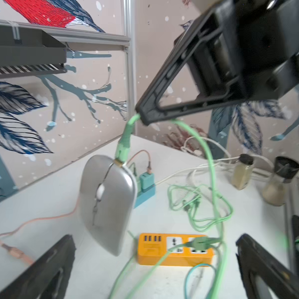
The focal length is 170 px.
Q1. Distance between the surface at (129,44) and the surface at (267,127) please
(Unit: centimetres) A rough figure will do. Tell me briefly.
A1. ~66 cm

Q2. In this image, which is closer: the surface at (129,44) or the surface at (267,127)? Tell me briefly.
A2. The surface at (267,127) is nearer.

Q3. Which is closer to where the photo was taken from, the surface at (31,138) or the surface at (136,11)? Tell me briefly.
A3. The surface at (31,138) is closer to the camera.

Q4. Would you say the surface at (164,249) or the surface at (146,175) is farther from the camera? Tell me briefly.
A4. Looks like the surface at (146,175).

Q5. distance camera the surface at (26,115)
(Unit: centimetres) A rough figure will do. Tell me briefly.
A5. 55 cm.

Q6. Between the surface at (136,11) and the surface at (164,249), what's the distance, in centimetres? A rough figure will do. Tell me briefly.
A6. 83 cm or so.

